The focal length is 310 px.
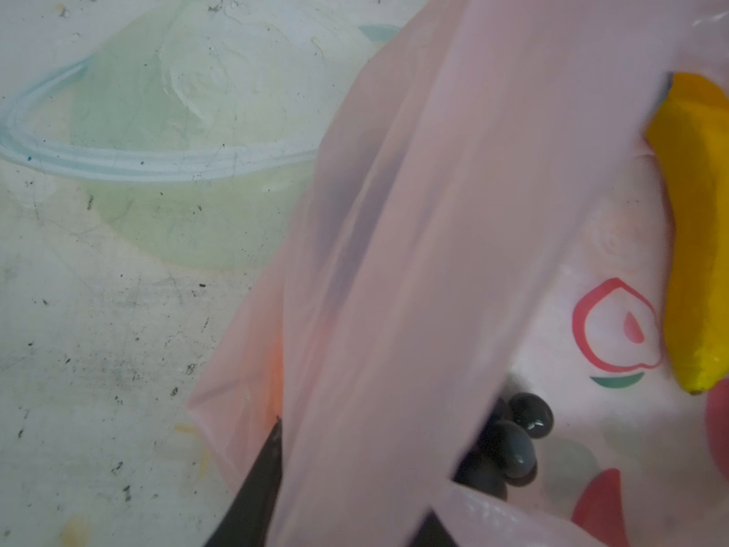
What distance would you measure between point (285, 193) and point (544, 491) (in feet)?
0.62

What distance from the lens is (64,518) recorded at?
121 mm

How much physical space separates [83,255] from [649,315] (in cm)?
30.4

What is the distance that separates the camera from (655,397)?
17.4 centimetres

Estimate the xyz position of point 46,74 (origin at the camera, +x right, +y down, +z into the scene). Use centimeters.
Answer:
(-19.9, -11.6, 16.7)

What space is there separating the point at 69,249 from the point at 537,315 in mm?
251

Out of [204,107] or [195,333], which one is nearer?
[195,333]

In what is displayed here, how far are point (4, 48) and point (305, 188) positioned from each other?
0.21 m

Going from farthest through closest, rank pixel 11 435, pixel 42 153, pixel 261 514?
pixel 42 153, pixel 11 435, pixel 261 514

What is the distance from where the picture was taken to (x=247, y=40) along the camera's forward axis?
0.20 m

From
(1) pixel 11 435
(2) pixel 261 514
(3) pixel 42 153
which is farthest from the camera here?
(3) pixel 42 153

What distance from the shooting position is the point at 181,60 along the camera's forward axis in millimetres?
183

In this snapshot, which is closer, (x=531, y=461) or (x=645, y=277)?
(x=531, y=461)

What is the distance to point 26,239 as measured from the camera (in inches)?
5.65

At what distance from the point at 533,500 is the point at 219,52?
0.29 metres

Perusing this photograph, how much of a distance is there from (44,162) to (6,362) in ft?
0.34

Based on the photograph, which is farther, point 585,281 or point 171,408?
point 585,281

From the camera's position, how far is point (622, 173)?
0.21 metres

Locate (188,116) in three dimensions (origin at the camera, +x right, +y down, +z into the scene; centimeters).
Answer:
(-10.8, -9.0, 17.5)

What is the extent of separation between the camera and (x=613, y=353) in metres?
0.18

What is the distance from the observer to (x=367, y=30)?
0.692 ft

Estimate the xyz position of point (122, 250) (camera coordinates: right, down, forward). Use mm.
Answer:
(-129, -12, 150)

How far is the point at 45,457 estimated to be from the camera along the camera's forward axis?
12.4cm
